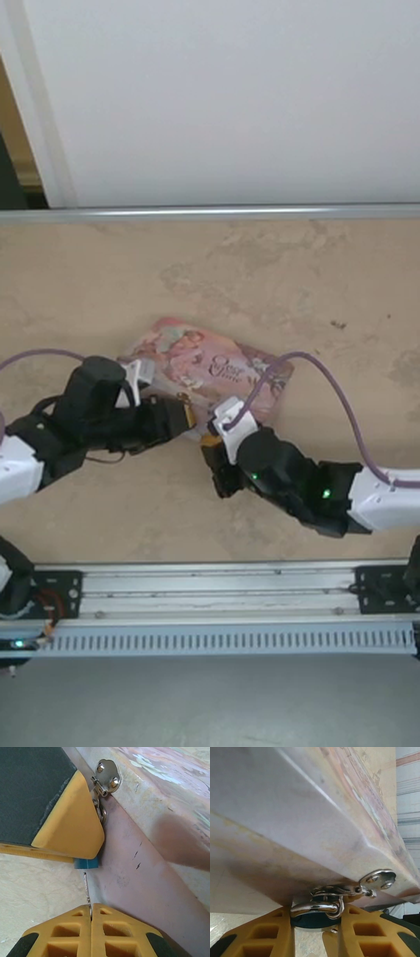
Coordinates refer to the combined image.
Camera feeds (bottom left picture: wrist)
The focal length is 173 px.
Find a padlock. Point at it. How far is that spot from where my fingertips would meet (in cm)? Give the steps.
Where the fingertips would meet: pixel (92, 913), depth ~ 9.4 cm
Padlock: pixel (85, 864), depth ~ 10.0 cm
Forward = object depth - fingertip depth = 10.0 - 9.4 = 0.6 cm
Right of the fingertips ~ -0.4 cm
Down from the fingertips ~ -2.6 cm
Straight-line distance = sqrt(forward**2 + right**2 + down**2) = sqrt(0.6**2 + (-0.4)**2 + (-2.6)**2) = 2.7 cm
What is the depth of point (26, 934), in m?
0.06
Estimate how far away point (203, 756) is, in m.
0.35
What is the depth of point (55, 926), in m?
0.07
